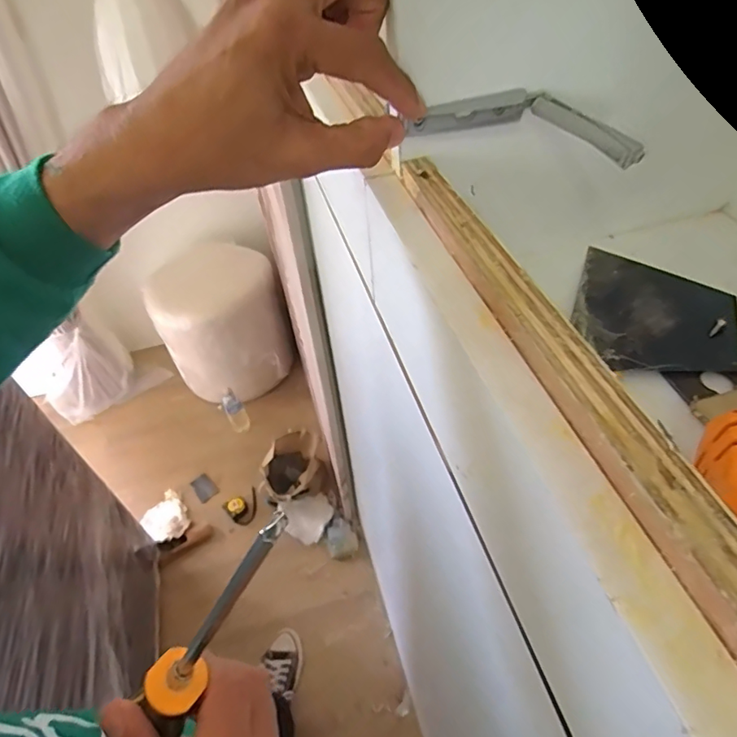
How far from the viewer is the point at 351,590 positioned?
4.670 feet

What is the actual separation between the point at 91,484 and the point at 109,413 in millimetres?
839

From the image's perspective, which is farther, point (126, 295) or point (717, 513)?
point (126, 295)

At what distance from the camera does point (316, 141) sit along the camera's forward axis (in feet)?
0.865

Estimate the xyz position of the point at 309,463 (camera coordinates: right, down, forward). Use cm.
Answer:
(-18.2, 29.2, 154.3)

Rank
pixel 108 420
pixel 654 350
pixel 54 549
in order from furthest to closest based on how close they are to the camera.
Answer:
1. pixel 108 420
2. pixel 54 549
3. pixel 654 350

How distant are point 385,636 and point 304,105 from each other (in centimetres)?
136.6

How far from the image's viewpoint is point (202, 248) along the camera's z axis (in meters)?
1.742

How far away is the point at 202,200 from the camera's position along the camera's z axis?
158.3cm

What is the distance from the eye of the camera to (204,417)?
189.9 centimetres

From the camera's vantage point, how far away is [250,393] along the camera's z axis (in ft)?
6.006

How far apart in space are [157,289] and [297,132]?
1.683 metres

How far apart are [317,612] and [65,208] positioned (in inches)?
53.60

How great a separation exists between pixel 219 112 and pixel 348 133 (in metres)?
0.069

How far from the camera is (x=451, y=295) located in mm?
240

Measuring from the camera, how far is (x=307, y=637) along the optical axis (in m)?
1.348

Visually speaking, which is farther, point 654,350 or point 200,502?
point 200,502

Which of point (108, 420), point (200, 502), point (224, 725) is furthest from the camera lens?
point (108, 420)

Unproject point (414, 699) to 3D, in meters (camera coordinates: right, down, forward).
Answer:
(0.117, 0.842, 1.272)

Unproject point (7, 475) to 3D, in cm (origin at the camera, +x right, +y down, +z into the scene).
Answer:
(-60.7, 18.0, 84.3)

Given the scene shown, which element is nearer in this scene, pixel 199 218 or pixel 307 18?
pixel 307 18

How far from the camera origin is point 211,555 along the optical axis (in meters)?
1.506

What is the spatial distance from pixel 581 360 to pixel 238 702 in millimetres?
217
